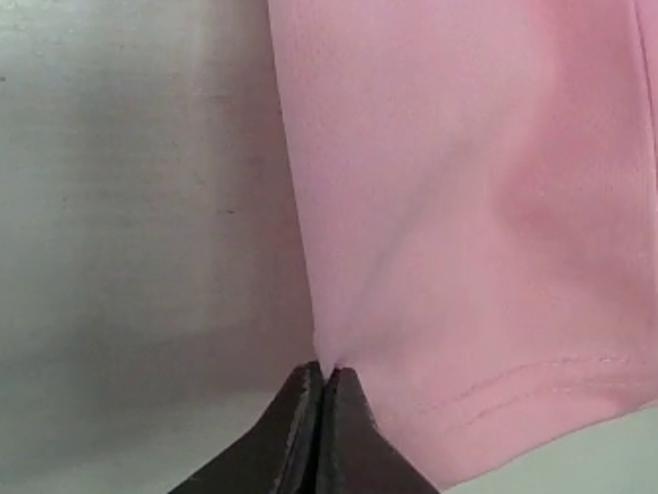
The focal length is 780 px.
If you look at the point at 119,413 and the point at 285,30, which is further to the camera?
the point at 119,413

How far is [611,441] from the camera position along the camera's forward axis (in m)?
0.257

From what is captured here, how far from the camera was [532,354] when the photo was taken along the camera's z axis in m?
0.198

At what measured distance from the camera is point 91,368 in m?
0.172

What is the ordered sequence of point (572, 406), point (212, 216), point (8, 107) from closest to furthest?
point (8, 107) < point (212, 216) < point (572, 406)

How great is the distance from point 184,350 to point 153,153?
46 mm

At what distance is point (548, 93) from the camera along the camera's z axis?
18.8cm

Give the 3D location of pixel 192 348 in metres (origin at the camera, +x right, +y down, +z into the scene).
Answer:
(-0.032, 0.024, 0.181)

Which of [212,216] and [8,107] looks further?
[212,216]

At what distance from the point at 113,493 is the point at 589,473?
15.9cm

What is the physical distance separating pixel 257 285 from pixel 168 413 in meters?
0.037

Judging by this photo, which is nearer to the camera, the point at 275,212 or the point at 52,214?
the point at 52,214

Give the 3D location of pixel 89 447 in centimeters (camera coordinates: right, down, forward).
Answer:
(-5.4, 4.6, 17.5)

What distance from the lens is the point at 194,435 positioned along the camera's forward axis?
0.612ft

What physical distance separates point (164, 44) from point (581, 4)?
97mm

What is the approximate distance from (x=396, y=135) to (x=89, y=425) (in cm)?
9.4

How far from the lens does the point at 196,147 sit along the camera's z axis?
0.563ft

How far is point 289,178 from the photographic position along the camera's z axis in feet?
0.600

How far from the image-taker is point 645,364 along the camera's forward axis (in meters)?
0.214

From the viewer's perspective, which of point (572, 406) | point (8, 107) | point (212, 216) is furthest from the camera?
point (572, 406)

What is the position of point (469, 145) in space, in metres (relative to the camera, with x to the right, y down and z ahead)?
(0.033, -0.024, 0.181)

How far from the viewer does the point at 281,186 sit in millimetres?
183

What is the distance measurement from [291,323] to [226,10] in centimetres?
7.4
